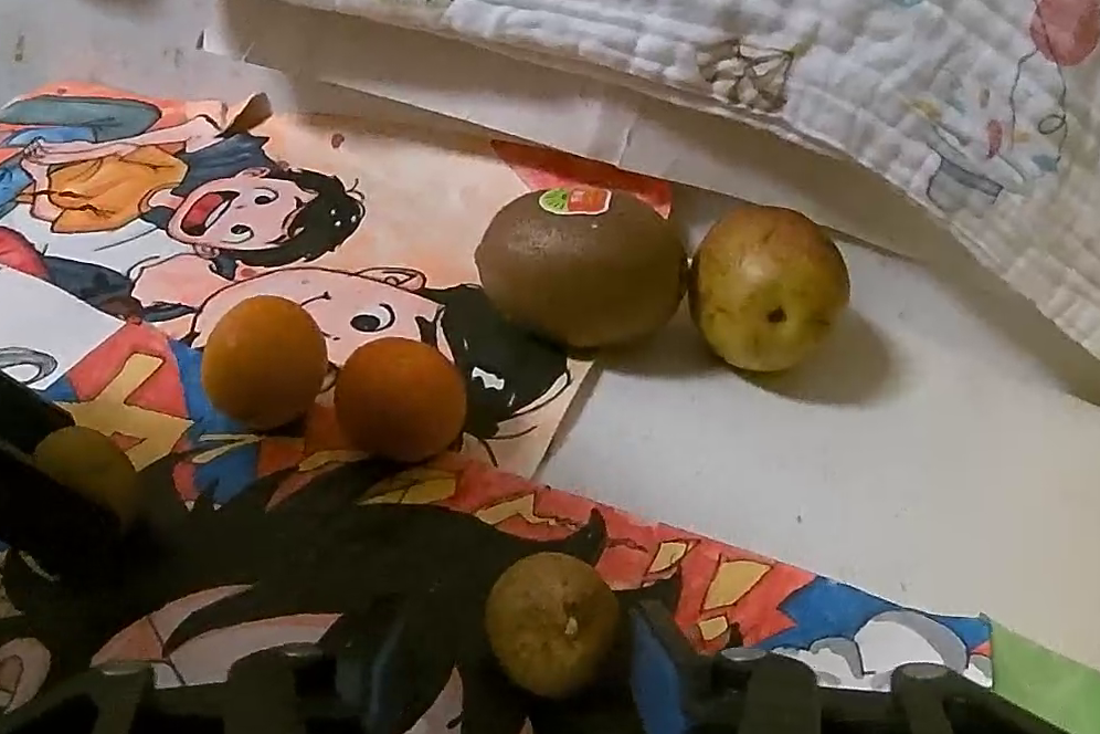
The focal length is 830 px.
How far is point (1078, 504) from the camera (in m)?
0.226
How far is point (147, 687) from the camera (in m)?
0.085
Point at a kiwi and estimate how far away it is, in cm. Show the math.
Location: (578, 265)
Edges: (478, 268), (686, 268)
Size in the image = 686 − 478 = 208 px
Real size ≈ 6.3 cm
Depth = focal length × real size / size in the image = 830 × 6.3 / 208 = 25.1 cm
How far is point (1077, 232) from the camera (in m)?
0.222
